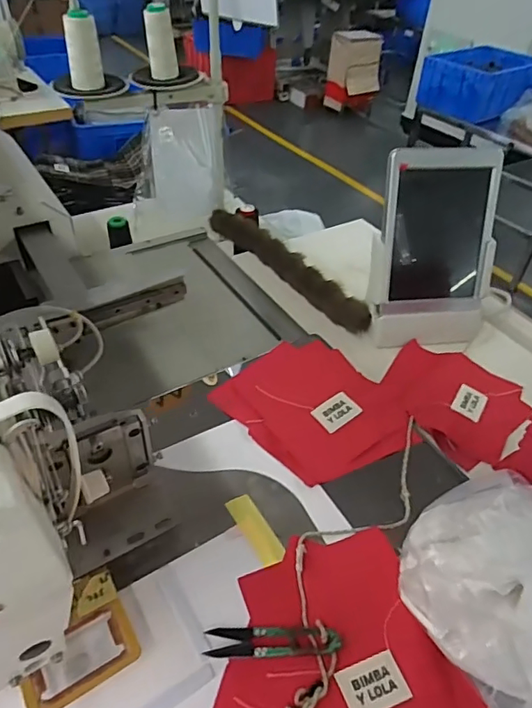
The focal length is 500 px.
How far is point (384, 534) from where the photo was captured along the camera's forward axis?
0.464 m

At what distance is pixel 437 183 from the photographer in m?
0.618

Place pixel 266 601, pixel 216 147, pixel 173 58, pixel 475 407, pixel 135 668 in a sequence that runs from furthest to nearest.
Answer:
pixel 216 147 > pixel 173 58 > pixel 475 407 > pixel 266 601 > pixel 135 668

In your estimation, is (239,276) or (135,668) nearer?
(135,668)

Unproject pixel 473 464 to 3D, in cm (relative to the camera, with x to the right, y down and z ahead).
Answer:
(22.9, 12.2, 55.6)

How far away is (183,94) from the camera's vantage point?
0.889 metres

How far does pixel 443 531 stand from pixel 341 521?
0.351 ft

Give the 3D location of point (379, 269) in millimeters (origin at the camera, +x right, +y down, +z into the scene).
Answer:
(149, -110, 655)

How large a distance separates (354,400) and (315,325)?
163 mm

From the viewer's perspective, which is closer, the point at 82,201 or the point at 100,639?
the point at 100,639

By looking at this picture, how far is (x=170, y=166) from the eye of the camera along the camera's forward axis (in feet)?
3.191

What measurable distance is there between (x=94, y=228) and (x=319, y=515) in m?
0.835

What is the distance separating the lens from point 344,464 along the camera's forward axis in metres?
0.528

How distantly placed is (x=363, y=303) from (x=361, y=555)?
35.8 centimetres

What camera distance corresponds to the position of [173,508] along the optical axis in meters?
0.472

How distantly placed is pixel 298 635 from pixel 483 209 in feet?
1.740

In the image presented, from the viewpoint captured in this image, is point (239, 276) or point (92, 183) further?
point (92, 183)

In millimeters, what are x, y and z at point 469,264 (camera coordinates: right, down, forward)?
(266, -117, 656)

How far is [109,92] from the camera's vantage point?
2.797 feet

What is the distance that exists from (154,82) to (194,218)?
256 mm

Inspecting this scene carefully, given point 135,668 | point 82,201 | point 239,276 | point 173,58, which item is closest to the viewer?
point 135,668

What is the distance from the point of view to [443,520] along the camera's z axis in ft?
1.352

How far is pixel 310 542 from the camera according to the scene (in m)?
0.460
